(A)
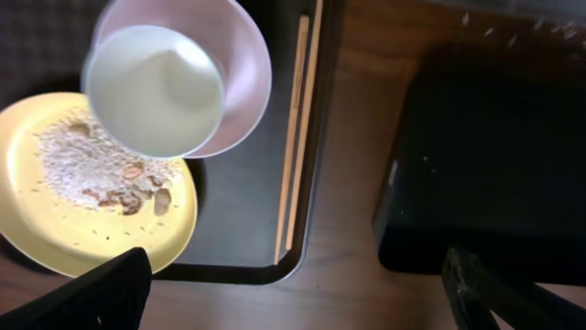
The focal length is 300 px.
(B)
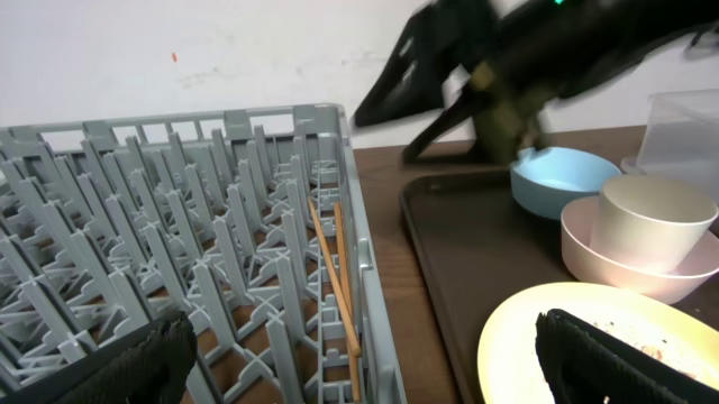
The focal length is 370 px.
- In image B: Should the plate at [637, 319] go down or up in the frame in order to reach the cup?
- up
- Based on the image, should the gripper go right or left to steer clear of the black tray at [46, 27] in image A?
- right
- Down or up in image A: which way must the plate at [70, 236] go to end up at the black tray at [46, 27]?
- up
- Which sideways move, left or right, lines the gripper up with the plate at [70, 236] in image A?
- left
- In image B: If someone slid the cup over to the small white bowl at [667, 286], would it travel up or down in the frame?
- down
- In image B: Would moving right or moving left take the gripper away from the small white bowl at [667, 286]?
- left
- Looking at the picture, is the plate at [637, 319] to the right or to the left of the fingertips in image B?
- right
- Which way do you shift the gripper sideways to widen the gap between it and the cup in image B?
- left
